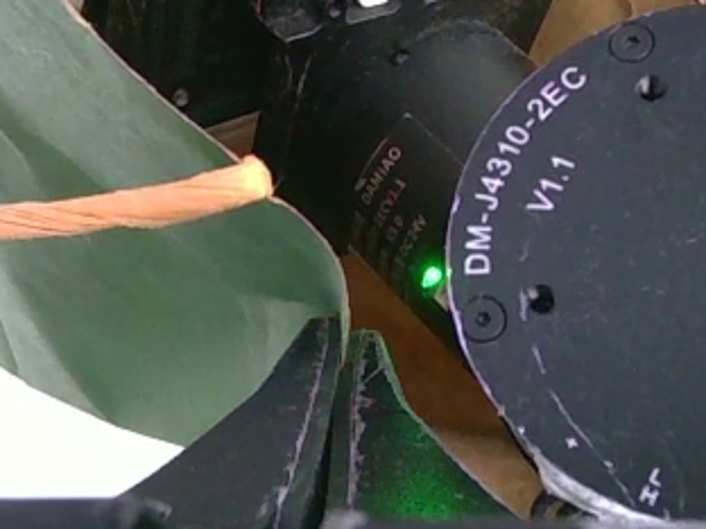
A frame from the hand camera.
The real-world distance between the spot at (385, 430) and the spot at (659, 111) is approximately 5.1 centimeters.
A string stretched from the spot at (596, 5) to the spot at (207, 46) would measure 9.0 centimeters.
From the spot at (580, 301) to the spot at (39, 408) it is 32.0 centimeters.
